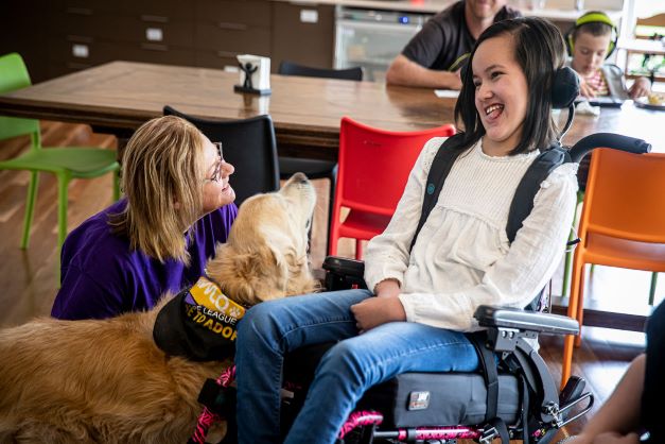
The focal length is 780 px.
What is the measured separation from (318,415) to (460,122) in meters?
1.05

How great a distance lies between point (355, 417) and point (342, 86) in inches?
102

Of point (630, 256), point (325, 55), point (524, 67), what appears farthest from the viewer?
point (325, 55)

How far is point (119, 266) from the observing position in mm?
1987

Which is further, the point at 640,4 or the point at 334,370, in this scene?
the point at 640,4

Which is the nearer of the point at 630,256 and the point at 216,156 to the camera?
the point at 216,156

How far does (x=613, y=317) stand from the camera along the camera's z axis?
3.22 meters

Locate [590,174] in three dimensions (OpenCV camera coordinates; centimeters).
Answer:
(89, -16, 268)

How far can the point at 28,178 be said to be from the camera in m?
4.97

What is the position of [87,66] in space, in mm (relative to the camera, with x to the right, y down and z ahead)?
(-2188, -1388, 6961)

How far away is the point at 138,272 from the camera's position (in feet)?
6.64

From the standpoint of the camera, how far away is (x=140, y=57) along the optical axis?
22.7 ft

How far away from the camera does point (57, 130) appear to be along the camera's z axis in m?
6.29

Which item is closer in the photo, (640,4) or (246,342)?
(246,342)

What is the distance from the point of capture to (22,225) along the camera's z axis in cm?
418

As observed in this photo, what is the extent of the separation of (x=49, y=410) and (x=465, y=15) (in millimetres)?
3169

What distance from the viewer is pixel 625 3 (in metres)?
6.91

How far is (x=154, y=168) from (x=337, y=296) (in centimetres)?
55

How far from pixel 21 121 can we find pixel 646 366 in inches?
127

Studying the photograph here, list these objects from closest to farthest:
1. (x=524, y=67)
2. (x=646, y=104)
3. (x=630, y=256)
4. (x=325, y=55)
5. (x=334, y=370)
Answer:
(x=334, y=370), (x=524, y=67), (x=630, y=256), (x=646, y=104), (x=325, y=55)

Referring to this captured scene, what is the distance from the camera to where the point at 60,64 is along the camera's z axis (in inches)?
273

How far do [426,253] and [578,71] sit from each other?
2.35 metres

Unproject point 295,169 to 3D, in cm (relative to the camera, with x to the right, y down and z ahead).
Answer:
(-17, -25, 364)
